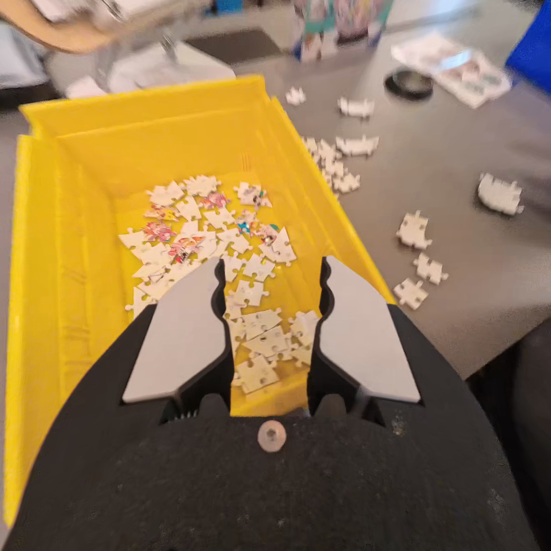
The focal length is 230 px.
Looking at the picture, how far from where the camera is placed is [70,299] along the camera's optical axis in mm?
166

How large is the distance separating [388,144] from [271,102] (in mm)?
225

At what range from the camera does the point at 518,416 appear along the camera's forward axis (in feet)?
0.82

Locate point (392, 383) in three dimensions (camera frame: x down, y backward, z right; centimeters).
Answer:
(2.9, -6.3, 3.2)

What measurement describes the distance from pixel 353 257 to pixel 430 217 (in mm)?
212

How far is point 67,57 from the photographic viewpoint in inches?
15.41

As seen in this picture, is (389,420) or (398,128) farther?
(398,128)

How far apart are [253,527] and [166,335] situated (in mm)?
55

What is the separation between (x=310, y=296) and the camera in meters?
0.25

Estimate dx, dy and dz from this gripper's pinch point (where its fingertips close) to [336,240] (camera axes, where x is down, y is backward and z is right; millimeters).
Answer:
(-18, -39, 49)

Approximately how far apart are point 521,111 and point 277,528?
2.184 ft

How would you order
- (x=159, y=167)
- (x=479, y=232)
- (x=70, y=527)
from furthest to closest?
1. (x=479, y=232)
2. (x=159, y=167)
3. (x=70, y=527)

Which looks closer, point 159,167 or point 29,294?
point 29,294

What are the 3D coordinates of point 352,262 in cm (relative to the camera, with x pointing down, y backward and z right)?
(-0.9, -16.9, 5.7)

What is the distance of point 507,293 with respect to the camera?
267 mm

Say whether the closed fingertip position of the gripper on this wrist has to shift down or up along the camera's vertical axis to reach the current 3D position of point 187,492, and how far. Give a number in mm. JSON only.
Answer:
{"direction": "down", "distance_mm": 49}

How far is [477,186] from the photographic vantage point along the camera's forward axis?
331mm

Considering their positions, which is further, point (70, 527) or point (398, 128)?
point (398, 128)

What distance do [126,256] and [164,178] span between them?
10.7cm

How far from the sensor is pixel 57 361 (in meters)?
0.14

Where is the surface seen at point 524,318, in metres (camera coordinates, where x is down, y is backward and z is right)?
(0.048, -0.257, 0.277)

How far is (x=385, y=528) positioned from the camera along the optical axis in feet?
0.12

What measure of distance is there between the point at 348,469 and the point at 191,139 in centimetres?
30.4

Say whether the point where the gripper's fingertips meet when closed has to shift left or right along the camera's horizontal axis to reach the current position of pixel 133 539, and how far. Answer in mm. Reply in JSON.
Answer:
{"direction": "left", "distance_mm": 21}

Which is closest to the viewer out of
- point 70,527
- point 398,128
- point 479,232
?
point 70,527

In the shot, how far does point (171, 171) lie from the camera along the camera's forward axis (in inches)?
11.05

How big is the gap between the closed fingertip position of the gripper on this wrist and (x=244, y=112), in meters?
0.20
